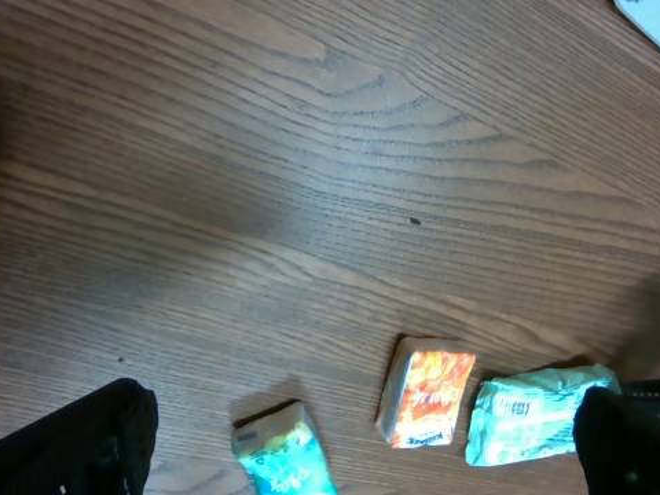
- If a detector's box slid from the teal packet seen at (528, 403) onto the orange packet seen at (418, 411) by mistake, did it slide right or left?
- left
- Which side edge of the frame is the teal packet seen at (528, 403) closest to: left or right?
- right
